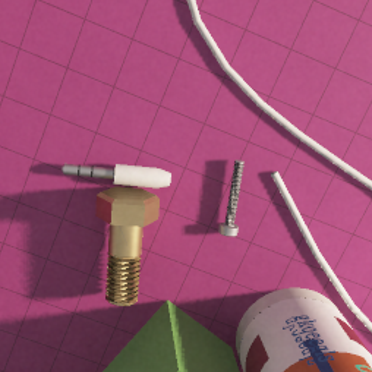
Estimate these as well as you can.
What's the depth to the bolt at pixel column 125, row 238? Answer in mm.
~361 mm
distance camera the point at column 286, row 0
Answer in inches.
~14.3 in
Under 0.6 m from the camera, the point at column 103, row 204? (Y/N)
Y
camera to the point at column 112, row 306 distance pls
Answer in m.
~0.398 m
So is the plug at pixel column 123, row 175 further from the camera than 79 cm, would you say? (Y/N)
N
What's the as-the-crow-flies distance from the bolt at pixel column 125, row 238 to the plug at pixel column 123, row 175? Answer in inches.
~1.4 in
